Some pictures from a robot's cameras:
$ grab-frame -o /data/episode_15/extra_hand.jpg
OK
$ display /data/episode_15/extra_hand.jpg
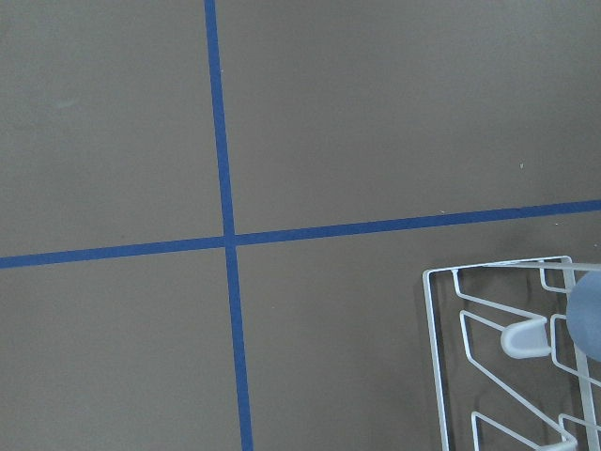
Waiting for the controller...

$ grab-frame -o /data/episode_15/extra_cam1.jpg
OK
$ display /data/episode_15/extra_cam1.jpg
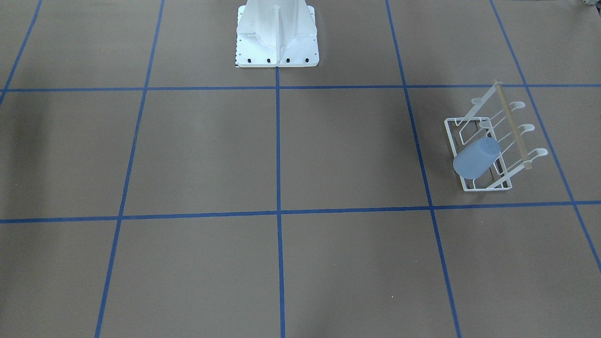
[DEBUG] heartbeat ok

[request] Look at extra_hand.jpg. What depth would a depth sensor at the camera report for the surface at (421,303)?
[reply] It's 0.398 meters away.
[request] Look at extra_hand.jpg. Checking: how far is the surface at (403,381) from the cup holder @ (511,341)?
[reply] The distance is about 0.173 meters.
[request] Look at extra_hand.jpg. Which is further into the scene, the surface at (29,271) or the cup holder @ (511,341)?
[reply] I'd go with the surface at (29,271).
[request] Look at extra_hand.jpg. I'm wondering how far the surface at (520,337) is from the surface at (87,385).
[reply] Estimated: 0.360 meters.
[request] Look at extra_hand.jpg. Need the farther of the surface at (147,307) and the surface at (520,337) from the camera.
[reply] The surface at (147,307) lies farther out.
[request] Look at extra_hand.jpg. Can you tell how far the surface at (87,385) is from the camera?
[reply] Estimated at 0.394 meters.
